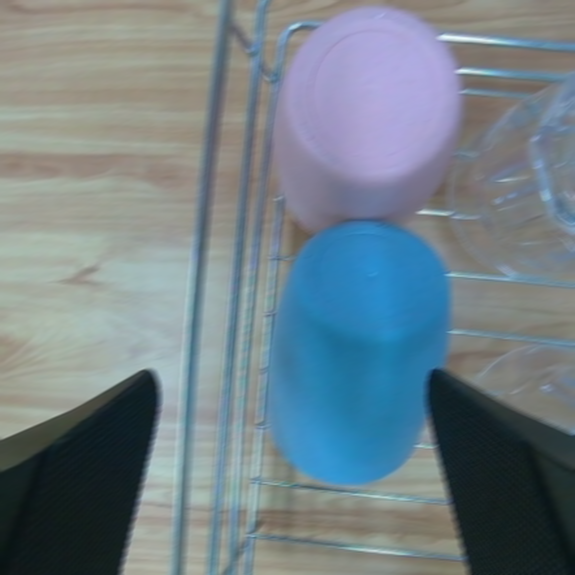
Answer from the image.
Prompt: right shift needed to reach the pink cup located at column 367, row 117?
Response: Yes

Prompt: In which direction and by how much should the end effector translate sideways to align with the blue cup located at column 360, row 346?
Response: 2.1 cm right

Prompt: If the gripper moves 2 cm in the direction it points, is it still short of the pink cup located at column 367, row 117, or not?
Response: Yes

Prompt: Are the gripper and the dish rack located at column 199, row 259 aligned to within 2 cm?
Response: No

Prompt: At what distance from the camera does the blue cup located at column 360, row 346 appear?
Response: Around 15.4 cm

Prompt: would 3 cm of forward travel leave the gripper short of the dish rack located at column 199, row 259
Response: Yes

